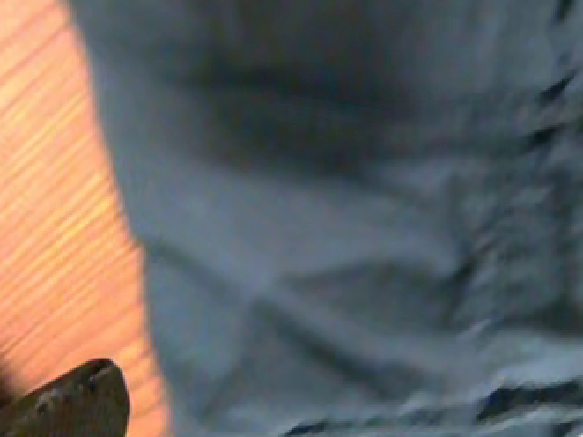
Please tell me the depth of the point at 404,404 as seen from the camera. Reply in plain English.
Maybe 24.6 centimeters.
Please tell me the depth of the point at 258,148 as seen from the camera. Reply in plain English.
Maybe 26.0 centimeters.
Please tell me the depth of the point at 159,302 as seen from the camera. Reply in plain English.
Maybe 28.4 centimeters.
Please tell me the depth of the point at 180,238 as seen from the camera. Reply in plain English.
Maybe 27.7 centimeters.
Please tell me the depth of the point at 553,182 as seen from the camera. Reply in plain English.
Maybe 21.4 centimeters.
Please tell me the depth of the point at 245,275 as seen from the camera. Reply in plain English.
Maybe 26.7 centimeters.
